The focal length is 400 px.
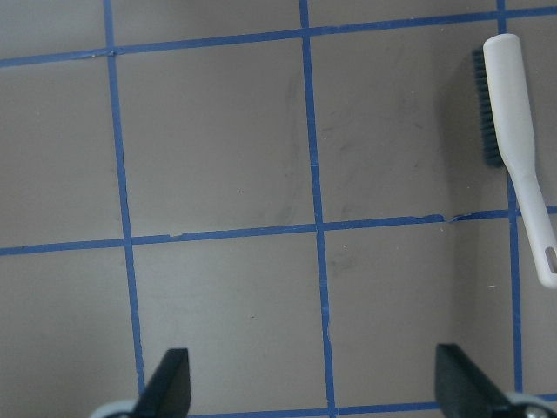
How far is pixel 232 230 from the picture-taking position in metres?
0.510

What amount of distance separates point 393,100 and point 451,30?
107 mm

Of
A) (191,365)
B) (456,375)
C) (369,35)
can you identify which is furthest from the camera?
(191,365)

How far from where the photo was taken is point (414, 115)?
49.2cm

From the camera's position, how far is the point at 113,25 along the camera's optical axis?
49.9 cm

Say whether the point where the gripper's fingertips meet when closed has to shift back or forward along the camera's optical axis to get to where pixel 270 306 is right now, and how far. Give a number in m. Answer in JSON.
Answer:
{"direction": "forward", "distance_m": 0.354}

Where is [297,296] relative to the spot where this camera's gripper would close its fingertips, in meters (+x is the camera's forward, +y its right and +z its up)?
(0.352, 0.006, -0.055)

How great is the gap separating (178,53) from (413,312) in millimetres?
436

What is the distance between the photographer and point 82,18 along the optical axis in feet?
1.641

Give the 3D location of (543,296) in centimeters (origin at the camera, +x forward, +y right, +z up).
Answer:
(49.9, 32.4, -11.2)

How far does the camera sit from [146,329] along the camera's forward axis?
52.3 cm

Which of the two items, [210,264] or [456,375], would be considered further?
[210,264]

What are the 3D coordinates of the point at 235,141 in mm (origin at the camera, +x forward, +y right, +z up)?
(502, -60, 81)

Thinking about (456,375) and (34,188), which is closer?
(456,375)

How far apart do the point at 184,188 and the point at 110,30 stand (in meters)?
0.217

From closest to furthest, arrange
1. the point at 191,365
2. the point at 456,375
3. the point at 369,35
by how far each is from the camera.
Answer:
the point at 456,375 → the point at 369,35 → the point at 191,365

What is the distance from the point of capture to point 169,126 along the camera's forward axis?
504mm

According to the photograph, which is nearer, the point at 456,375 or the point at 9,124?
the point at 456,375

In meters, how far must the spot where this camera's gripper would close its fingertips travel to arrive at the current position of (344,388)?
0.403

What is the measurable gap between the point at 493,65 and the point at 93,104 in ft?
1.557

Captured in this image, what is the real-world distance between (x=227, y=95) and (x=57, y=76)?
218mm

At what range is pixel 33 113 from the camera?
51.0 cm

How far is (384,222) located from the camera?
1.646 feet

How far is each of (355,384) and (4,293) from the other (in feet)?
1.554

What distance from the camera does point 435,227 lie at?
49.9 cm

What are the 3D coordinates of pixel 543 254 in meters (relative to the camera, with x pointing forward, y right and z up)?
(0.416, 0.269, -0.050)

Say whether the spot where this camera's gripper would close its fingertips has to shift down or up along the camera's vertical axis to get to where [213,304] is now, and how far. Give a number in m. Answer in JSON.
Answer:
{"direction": "down", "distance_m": 0.066}
